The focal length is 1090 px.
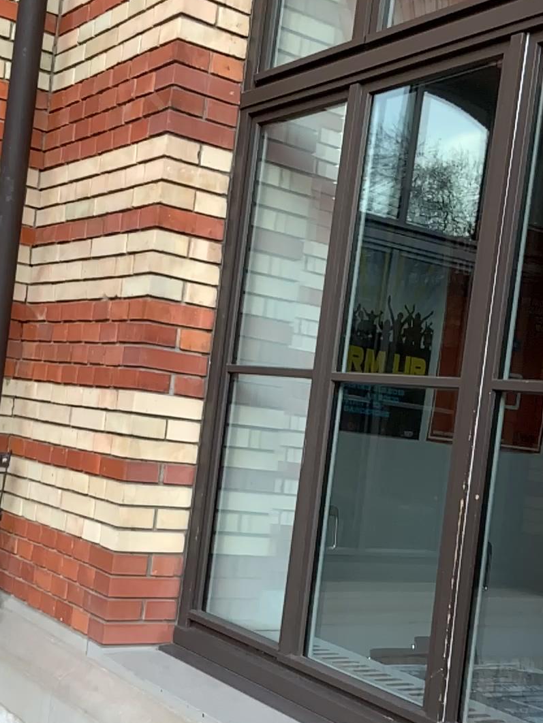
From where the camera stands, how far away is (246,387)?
3.54m

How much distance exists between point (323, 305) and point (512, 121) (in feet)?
2.40

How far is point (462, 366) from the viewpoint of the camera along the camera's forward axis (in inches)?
98.1

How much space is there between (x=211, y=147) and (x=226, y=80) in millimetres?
208

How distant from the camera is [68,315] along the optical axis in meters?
3.70

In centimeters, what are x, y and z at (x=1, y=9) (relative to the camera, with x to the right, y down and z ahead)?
(-96, -126, 395)

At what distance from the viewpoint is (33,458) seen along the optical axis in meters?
3.71

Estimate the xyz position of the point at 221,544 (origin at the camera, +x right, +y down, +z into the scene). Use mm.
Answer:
(-161, 598, 3508)

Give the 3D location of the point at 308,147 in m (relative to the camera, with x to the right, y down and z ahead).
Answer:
(0.12, -0.70, 3.61)

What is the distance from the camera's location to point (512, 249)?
8.06 ft

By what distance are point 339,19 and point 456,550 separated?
6.59 ft

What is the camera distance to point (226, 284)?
3.43m

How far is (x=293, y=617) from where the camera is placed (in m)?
2.90

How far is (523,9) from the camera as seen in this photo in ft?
8.09

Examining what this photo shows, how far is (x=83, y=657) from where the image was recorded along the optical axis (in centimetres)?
324
